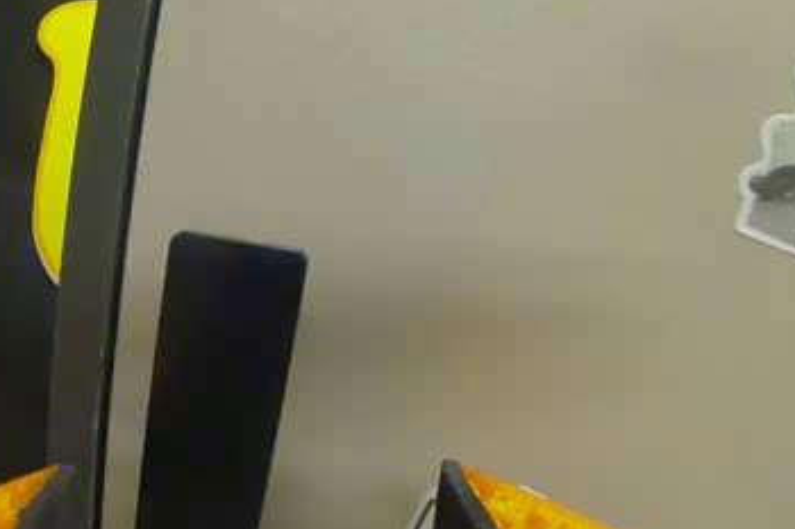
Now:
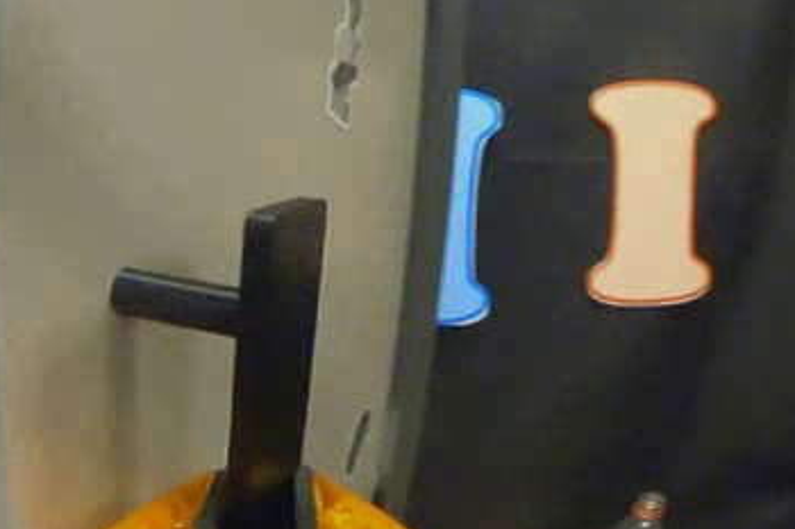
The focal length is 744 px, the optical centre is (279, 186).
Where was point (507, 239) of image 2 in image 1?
hidden
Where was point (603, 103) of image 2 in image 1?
out of view
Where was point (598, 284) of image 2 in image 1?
out of view
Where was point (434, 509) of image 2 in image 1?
out of view
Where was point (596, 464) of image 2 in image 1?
out of view
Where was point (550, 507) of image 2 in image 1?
out of view
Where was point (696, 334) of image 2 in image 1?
out of view
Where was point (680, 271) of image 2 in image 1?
out of view
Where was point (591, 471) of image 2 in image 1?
out of view
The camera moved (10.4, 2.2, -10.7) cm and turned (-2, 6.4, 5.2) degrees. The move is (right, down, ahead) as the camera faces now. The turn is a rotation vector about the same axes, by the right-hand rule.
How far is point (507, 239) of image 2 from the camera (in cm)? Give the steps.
Same point in image 1: hidden, so can't triangulate
Depth by eye: about 83.7 cm
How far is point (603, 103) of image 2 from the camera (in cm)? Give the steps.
Same point in image 1: out of view, so can't triangulate
Depth by eye: about 82.2 cm
